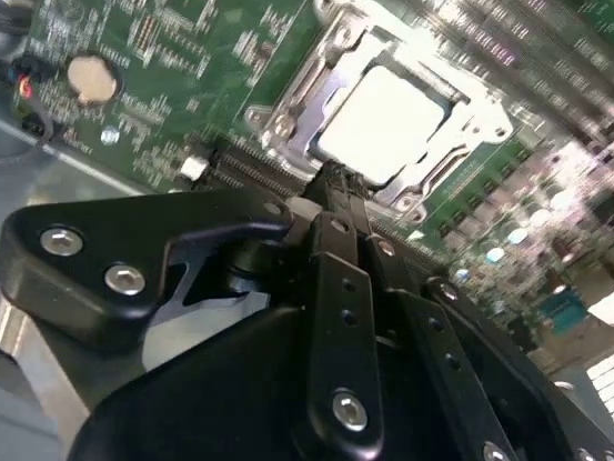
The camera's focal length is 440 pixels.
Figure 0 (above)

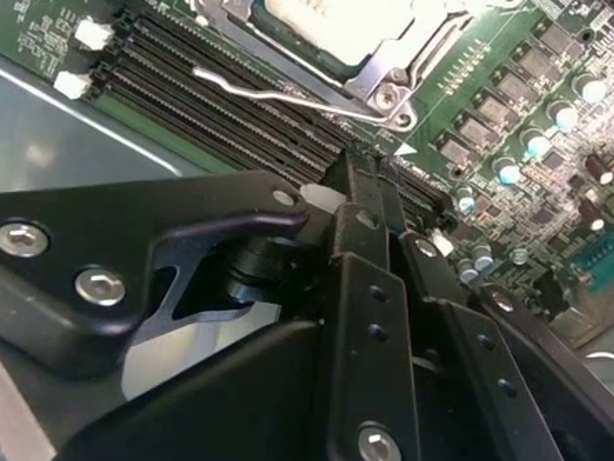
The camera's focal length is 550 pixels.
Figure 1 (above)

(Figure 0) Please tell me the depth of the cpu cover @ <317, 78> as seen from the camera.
~17.8 centimeters.
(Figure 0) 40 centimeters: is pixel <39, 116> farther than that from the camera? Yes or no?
No.
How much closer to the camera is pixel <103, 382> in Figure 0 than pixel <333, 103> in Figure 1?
13.7 centimeters.
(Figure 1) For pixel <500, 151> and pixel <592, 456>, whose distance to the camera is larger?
Pixel <500, 151>.
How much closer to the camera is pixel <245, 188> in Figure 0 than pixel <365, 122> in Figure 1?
9.1 centimeters.
